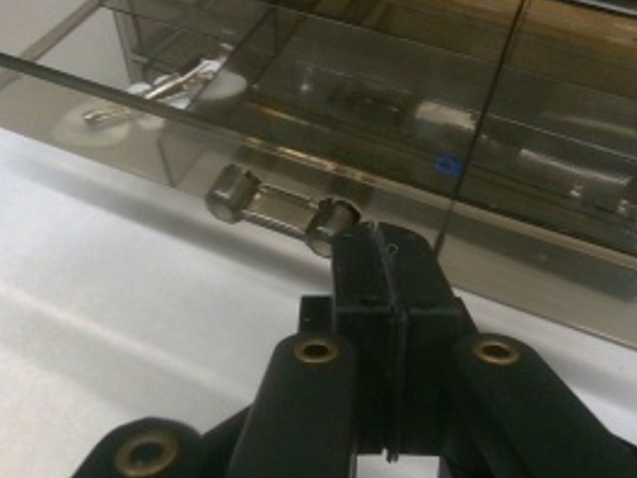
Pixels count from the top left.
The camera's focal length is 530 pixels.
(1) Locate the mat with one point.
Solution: not in the image
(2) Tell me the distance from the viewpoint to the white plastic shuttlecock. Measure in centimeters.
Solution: white plastic shuttlecock not visible
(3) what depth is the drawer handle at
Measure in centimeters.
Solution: 11.2
